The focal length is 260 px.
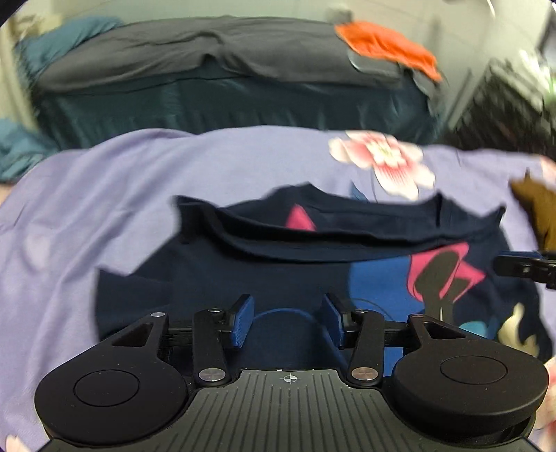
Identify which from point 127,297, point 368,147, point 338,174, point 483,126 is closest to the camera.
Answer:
point 127,297

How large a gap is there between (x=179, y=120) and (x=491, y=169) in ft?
2.638

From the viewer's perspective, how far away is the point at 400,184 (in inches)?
11.62

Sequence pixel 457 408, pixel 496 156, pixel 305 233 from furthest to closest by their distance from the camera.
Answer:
1. pixel 496 156
2. pixel 305 233
3. pixel 457 408

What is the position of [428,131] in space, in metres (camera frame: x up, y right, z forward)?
(0.339, 0.456, 0.704)

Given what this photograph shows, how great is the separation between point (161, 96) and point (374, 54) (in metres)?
0.589

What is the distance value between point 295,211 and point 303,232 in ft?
0.070

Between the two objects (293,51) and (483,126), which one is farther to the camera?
(483,126)

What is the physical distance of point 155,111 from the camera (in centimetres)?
64.6

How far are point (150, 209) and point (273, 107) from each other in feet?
1.720

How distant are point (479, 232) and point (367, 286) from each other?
0.638ft

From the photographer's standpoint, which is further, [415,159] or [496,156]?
[496,156]

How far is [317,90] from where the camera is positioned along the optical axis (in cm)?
56.6

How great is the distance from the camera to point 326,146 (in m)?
0.315

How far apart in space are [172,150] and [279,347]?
8.84 inches

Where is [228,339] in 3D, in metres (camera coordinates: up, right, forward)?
(-0.043, -0.024, 0.099)

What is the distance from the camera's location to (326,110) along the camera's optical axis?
0.612 m

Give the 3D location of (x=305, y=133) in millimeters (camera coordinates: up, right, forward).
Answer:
(137, 23, 328)

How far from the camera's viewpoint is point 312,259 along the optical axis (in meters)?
0.196

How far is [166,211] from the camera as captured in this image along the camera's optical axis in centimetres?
21.1

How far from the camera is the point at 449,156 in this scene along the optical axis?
0.366 m

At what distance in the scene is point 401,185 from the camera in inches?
11.58
